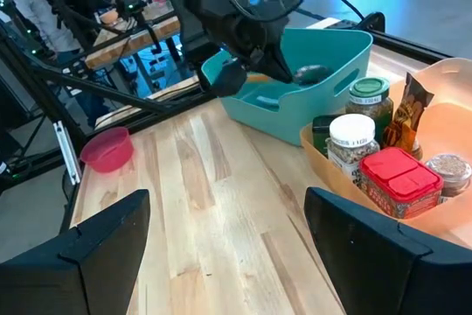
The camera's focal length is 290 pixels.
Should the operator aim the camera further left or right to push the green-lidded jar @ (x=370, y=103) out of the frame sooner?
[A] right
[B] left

B

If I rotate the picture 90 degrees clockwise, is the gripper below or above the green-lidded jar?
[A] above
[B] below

A

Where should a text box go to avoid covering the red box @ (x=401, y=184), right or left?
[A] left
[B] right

A

